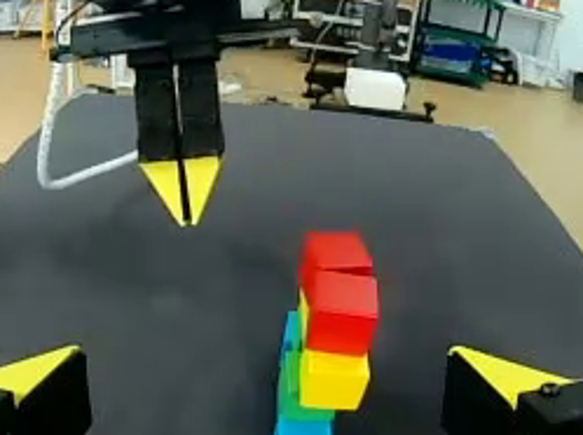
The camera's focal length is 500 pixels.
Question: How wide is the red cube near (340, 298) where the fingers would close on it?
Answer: about 3.2 cm

